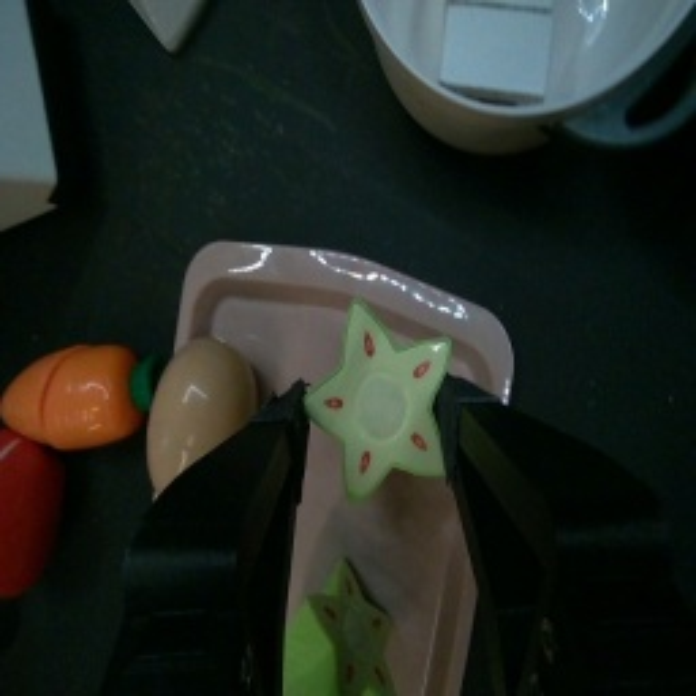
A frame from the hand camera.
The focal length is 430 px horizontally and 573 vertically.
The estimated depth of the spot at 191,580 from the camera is 0.070 m.
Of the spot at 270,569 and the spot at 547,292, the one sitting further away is the spot at 547,292.
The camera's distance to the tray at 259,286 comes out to 0.185 m.
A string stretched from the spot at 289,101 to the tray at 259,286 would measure 0.064 m.
